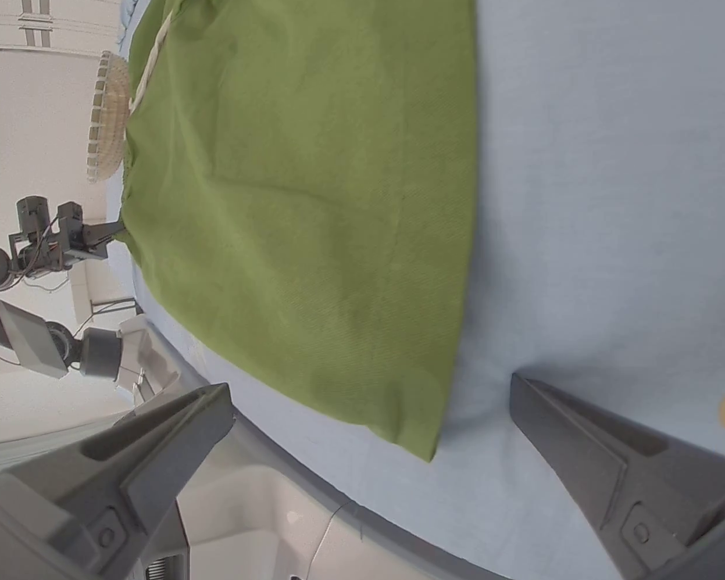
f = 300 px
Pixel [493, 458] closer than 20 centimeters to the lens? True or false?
true
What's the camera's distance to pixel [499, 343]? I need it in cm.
8.1 centimeters
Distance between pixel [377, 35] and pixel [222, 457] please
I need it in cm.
26.4 centimeters
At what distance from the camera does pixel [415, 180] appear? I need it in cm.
8.5 centimeters
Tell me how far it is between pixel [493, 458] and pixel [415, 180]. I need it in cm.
9.5 centimeters
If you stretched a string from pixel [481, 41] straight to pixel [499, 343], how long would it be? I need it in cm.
8.6 centimeters
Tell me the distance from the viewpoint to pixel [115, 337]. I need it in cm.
40.8 centimeters
